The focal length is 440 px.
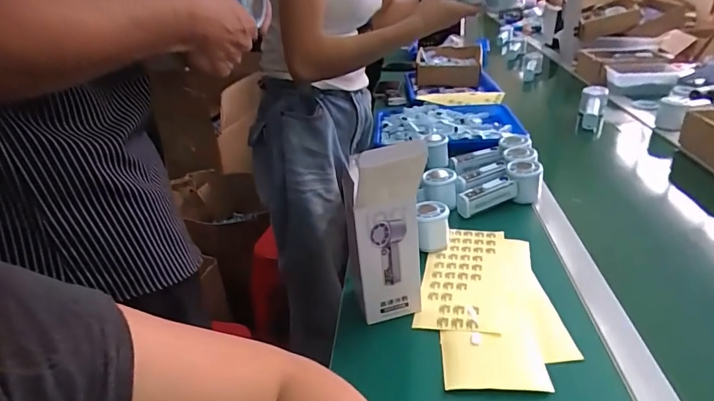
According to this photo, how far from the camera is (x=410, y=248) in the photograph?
497 mm

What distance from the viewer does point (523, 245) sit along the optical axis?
2.077ft

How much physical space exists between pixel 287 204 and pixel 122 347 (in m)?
0.67

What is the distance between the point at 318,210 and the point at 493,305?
43.9 cm

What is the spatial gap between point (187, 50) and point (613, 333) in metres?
0.68

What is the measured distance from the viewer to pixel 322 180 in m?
0.86

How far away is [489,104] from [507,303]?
2.434ft

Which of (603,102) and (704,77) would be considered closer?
(603,102)

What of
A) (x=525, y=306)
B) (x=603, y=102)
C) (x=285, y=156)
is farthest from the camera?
(x=603, y=102)

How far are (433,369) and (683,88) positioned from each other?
1.18m

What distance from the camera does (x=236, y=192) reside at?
164.6 centimetres

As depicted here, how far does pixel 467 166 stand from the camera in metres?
0.83

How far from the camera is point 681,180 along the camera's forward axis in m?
0.91

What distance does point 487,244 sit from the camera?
647mm

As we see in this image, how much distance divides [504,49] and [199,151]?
53.89 inches

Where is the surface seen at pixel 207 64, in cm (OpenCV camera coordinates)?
(-15.5, -14.1, 45.9)

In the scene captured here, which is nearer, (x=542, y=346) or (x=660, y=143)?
(x=542, y=346)

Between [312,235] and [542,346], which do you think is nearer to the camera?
[542,346]

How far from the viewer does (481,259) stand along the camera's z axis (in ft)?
2.02

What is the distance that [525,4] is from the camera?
2.46 metres

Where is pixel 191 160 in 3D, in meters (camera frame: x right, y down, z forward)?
(-0.656, -0.158, 1.746)

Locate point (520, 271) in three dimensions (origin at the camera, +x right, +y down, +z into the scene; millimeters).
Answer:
(212, 92, 572)

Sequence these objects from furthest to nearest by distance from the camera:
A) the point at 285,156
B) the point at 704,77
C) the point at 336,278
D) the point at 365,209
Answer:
the point at 704,77 → the point at 336,278 → the point at 285,156 → the point at 365,209
